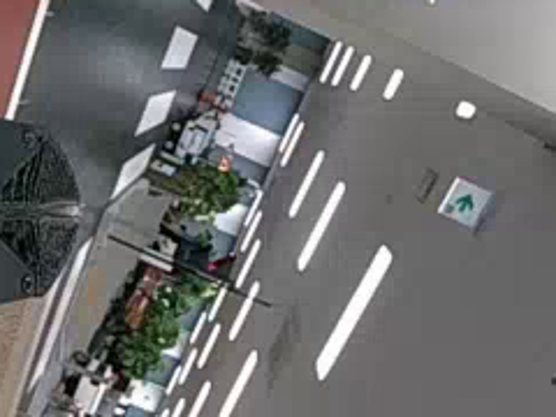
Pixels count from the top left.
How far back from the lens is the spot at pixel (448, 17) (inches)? Somewhere near 69 in.
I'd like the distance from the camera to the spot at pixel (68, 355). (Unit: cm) Maybe 803 cm.
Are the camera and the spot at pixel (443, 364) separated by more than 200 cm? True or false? True
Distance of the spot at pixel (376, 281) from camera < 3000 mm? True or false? False
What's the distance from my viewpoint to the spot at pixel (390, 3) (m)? It's 1.73 m away.
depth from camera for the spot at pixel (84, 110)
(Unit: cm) Approximately 395 cm.
